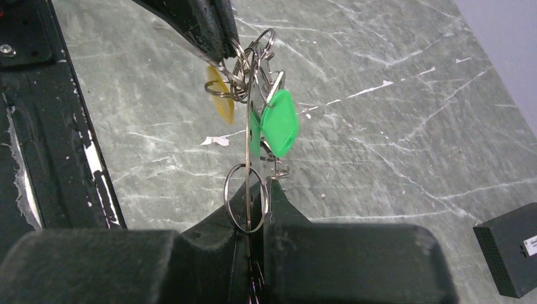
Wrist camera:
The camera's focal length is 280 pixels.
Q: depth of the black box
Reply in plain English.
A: From the viewpoint of this photo, the black box is 0.399m away.
